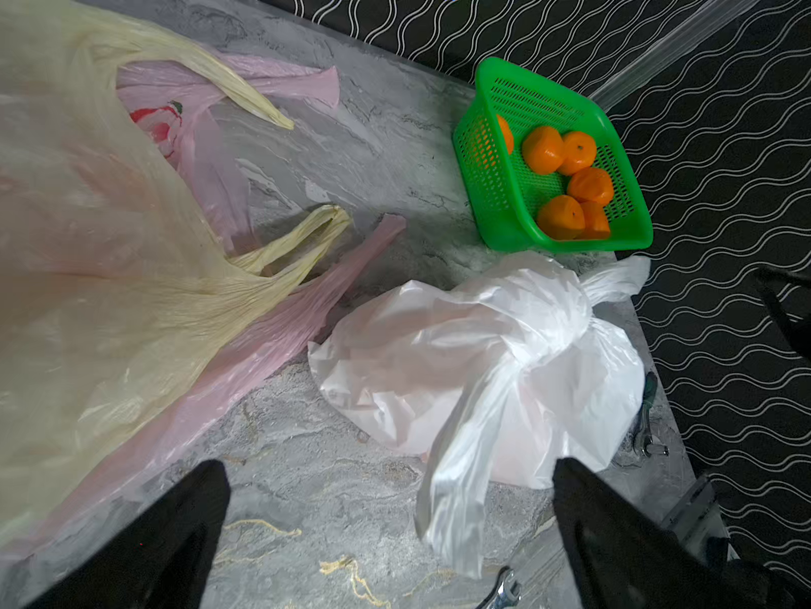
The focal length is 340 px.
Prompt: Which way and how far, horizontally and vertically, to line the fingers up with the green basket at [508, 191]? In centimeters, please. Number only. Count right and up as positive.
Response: [13.7, 0.1]

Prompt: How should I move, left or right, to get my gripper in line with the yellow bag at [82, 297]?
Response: left

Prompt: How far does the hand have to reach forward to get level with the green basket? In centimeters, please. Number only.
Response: 35.1

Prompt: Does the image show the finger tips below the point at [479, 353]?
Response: yes

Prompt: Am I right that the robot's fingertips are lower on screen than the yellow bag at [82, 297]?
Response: yes

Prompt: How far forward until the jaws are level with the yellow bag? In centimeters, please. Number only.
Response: 11.5

